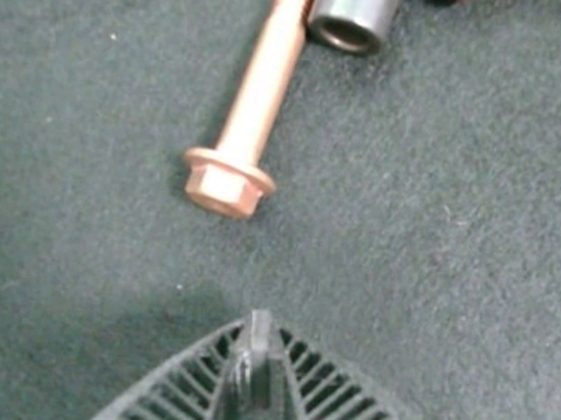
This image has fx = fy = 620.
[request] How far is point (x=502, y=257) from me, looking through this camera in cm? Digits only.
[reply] 13.2
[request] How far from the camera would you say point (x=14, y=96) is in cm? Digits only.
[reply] 16.1
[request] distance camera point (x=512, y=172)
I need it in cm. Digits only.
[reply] 13.5
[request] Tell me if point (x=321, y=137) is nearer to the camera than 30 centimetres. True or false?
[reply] true
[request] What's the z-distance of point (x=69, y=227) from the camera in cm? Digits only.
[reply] 15.1
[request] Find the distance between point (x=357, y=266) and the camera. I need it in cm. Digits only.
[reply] 13.7
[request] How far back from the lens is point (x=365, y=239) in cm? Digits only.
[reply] 13.8
